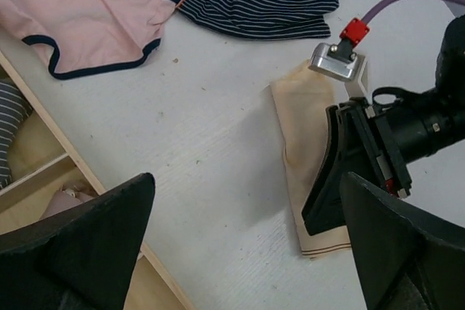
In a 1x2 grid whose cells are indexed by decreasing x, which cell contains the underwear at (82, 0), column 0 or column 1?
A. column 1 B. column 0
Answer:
A. column 1
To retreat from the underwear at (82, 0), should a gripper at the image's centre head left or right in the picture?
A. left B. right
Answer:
B. right
